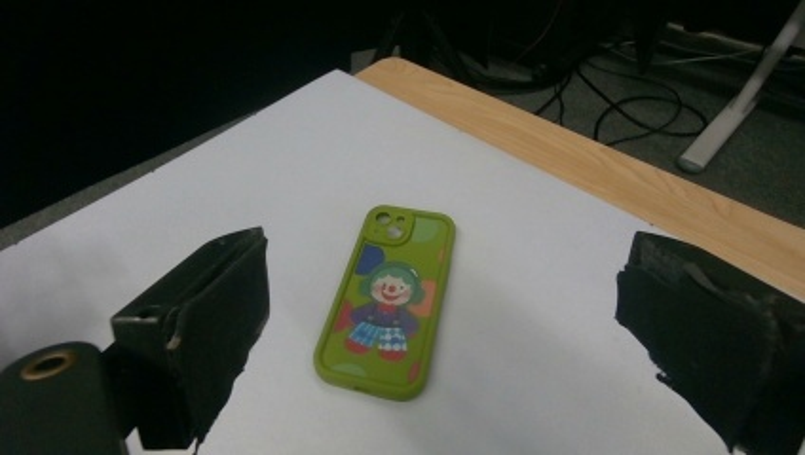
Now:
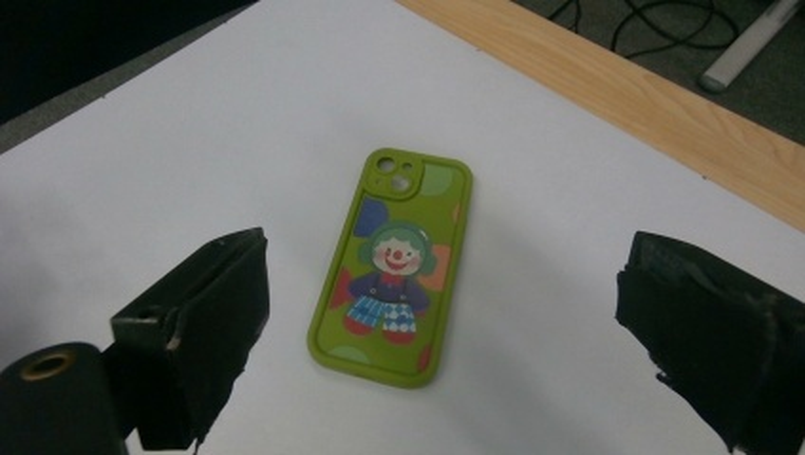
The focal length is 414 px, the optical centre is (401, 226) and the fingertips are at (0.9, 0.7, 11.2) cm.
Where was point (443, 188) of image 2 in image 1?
[430, 236]
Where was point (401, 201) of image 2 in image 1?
[395, 246]
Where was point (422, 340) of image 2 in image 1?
[412, 357]
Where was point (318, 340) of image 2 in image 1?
[322, 358]
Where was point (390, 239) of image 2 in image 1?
[385, 276]
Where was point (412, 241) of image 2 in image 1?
[405, 278]
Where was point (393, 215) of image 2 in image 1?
[389, 257]
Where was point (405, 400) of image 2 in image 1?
[396, 411]
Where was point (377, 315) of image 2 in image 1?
[374, 337]
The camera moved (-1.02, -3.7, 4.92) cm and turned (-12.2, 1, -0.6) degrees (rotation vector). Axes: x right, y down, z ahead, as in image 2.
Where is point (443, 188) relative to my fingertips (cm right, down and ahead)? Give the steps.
Match in image 1: (430, 236)
Lens distortion: small
Corrected for the turn = (430, 236) rotated by (12.2, -1, 0.6) degrees = (424, 147)
Shift in y = 147 - 188 = -41 px
Pixels from centre = 147 - 226 = -79 px
Depth = (focal length * move down - pixels from centre * move ahead) / shift = (414 * (-3.7) - (-79) * 4.92) / (-41) = (-1531.8 - (-388.68)) / (-41) = -1143.12 / (-41) = 27.9 cm
Right of the camera = (x - centre x) * depth / focal length = (443 - 401) * 27.9 / 414 = 2.8 cm
Down from the camera = (y - centre y) * depth / focal length = (188 - 226) * 27.9 / 414 = -2.6 cm
From the fingertips = (right, down, depth) - fingertips = (2.8, -2.6, 27.9) - (0.9, 0.7, 11.2) = (1.9, -3.3, 16.7) cm
Would the fingertips close on that exact spot? no
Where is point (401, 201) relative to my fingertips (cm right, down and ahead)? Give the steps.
Match in image 1: (395, 246)
Lens distortion: small
Corrected for the turn = (395, 246) rotated by (12.2, -1, 0.6) degrees = (388, 157)
Shift in y = 157 - 201 = -44 px
Pixels from centre = 157 - 226 = -69 px
Depth = (focal length * move down - pixels from centre * move ahead) / shift = (414 * (-3.7) - (-69) * 4.92) / (-44) = (-1531.8 - (-339.48)) / (-44) = -1192.32 / (-44) = 27.1 cm
Right of the camera = (x - centre x) * depth / focal length = (401 - 401) * 27.1 / 414 = 0.0 cm
Down from the camera = (y - centre y) * depth / focal length = (201 - 226) * 27.1 / 414 = -1.6 cm
From the fingertips = (right, down, depth) - fingertips = (0.0, -1.6, 27.1) - (0.9, 0.7, 11.2) = (-0.9, -2.3, 15.9) cm
Would the fingertips close on that exact spot? no
